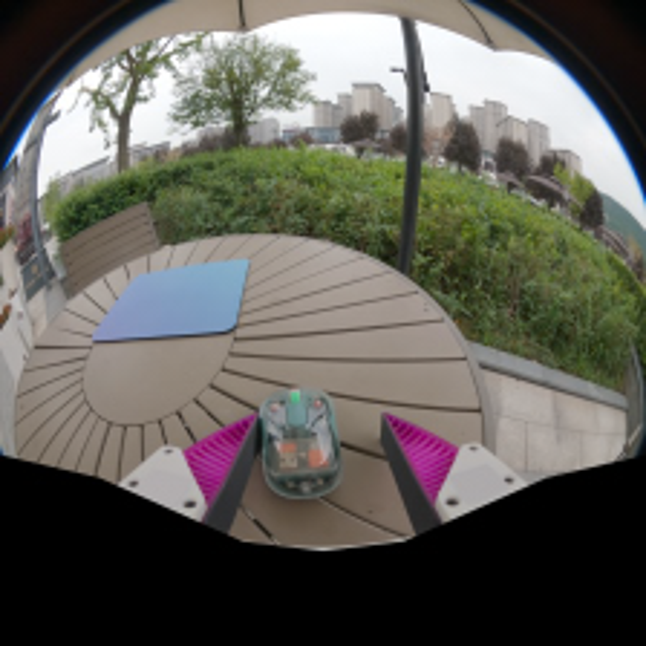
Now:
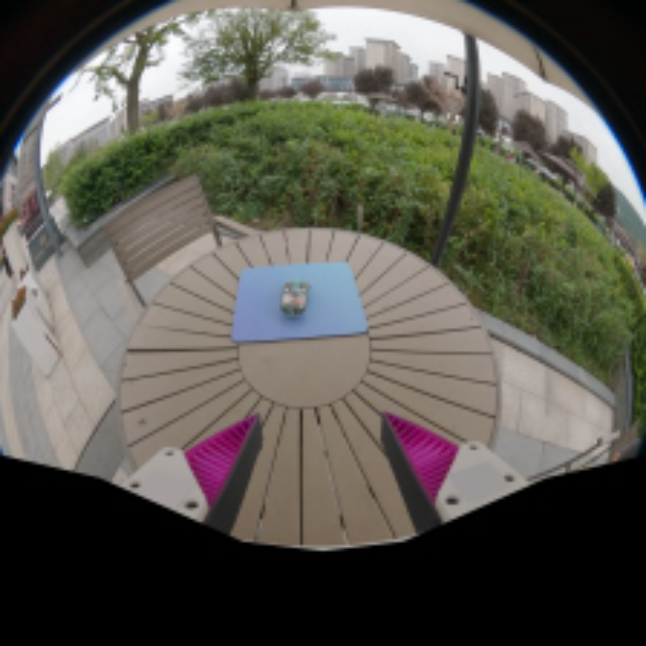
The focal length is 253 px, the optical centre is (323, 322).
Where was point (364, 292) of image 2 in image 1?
[254, 287]
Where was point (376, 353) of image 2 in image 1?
[235, 359]
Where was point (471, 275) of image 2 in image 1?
[453, 299]
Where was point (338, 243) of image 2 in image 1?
[251, 244]
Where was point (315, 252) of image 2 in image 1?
[220, 253]
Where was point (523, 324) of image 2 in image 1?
[521, 349]
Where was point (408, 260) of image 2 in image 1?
[332, 253]
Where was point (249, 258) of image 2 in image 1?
[151, 264]
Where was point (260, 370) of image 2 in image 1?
[97, 371]
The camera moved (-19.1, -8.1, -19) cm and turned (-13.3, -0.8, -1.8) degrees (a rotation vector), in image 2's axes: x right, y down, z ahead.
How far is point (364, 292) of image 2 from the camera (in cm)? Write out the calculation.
In image 1: (254, 287)
Lens distortion: small
Without the rotation = (254, 287) rotated by (13.3, 0.8, 1.8) degrees = (256, 222)
Disparity in x = 256 - 364 = -108 px
Pixels from centre = 256 - 323 = -67 px
Depth = (focal length · move right - pixels from centre · move ahead) / disparity = (253 · (-19.1) - (-67) · (-19)) / (-108) = (-4832.3 - 1273) / (-108) = -6105.3 / (-108) = 56.5 cm
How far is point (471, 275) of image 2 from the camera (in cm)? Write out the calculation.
In image 1: (453, 299)
Lens distortion: too large to triangulate
Estimated depth ≈ 152.9 cm
